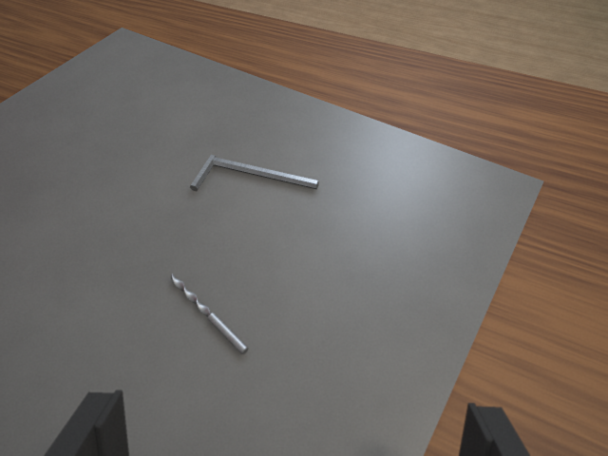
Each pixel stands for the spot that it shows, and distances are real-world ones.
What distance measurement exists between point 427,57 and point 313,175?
0.481 feet

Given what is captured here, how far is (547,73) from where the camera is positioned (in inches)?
66.47

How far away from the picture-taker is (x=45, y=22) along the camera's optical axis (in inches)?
15.34

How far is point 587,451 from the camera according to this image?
0.174m

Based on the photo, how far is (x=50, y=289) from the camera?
0.226 metres

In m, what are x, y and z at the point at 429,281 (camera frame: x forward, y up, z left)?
(0.221, -0.026, -0.061)

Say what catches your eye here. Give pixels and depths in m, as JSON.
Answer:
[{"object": "hex key", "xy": [252, 171], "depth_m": 0.266}]

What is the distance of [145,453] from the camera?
178 millimetres

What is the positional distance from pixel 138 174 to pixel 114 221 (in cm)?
3.7

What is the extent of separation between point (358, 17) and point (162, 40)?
1.823 m

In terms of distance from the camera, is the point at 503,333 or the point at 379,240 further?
the point at 379,240

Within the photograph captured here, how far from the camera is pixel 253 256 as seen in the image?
0.767 feet

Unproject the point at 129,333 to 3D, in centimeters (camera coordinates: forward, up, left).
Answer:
(21.0, -4.9, 8.1)

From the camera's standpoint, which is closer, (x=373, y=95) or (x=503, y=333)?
(x=503, y=333)

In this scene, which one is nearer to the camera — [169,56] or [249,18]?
[169,56]

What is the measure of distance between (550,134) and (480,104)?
0.047 m

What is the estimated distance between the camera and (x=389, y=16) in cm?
197.7

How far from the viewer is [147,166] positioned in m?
0.276
